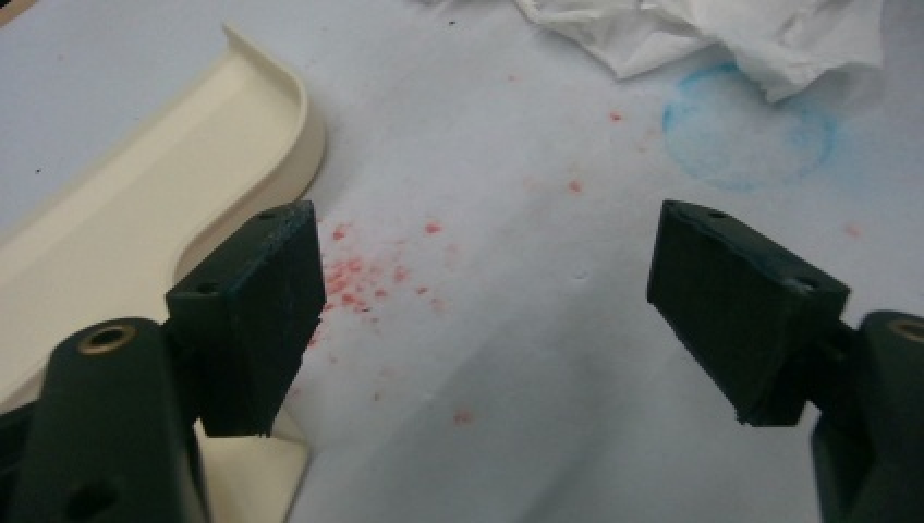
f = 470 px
what is distance between the tissue seen at (794, 38) and the blue stain seen at (746, 144)
Use m.
0.046 metres.

In this image, is the blue stain seen at (746, 144) narrower than 0.02 metres? (Y/N)
N.

distance from camera to the blue stain seen at (746, 144)? Use m.
0.137 metres.

